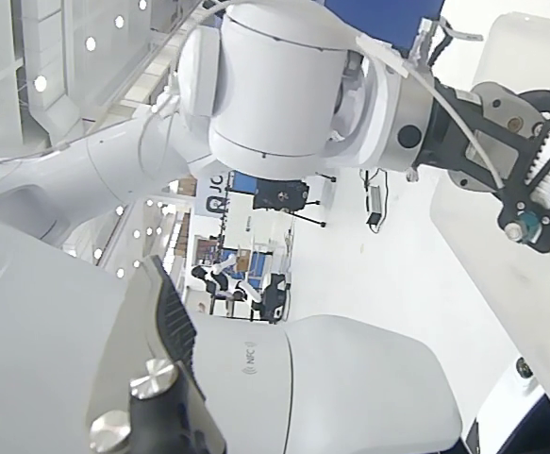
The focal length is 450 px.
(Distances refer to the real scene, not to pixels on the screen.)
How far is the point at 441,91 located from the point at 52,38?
602.8 centimetres

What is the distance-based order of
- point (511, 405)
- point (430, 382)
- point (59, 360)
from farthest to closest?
1. point (511, 405)
2. point (430, 382)
3. point (59, 360)

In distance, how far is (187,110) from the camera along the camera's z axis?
0.285m

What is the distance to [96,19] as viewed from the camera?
598.0 centimetres

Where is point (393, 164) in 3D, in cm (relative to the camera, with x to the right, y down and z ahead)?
(8.0, -4.2, 28.7)

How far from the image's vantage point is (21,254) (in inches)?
17.18

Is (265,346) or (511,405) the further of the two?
(511,405)

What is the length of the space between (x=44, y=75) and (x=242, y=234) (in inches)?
115.49

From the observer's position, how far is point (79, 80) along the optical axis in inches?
235.49

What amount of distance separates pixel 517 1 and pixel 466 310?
1.440 metres

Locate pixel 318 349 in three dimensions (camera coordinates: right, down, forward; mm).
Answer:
(51, 128, 478)

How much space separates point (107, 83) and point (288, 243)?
3537 mm

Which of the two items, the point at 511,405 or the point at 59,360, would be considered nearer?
the point at 59,360

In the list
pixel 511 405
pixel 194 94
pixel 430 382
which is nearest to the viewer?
pixel 194 94

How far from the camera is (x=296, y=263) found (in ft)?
14.886

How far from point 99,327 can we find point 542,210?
0.359 meters

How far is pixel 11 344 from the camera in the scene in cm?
37.2

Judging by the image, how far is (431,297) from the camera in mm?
1992

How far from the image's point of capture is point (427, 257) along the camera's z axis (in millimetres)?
2072

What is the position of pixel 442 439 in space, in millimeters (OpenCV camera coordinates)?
(175, 219, 439)

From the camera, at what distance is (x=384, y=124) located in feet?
0.868

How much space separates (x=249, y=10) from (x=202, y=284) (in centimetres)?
416.1
